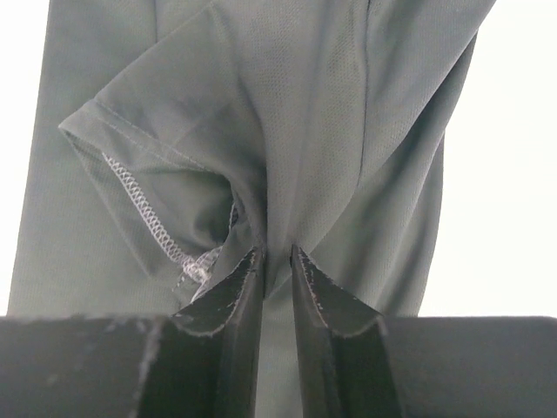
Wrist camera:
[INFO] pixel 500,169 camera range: 8.3 in
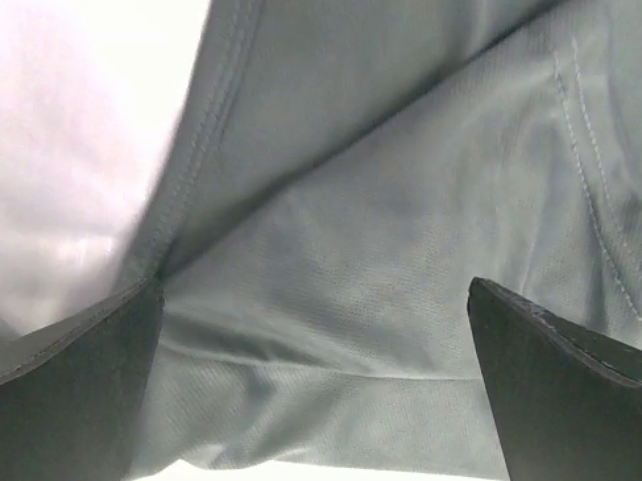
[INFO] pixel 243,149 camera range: 6.1 in
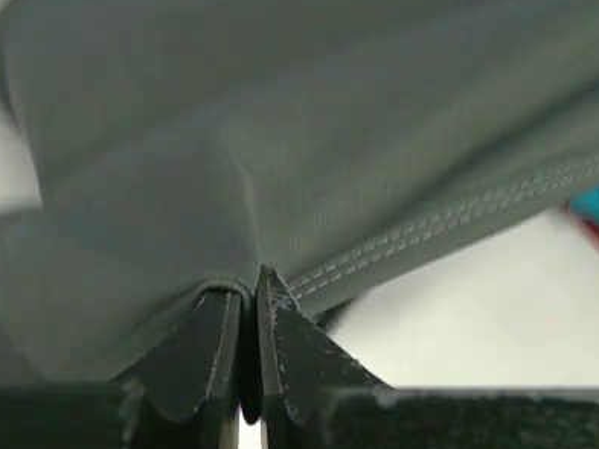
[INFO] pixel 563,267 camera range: 23.0 in
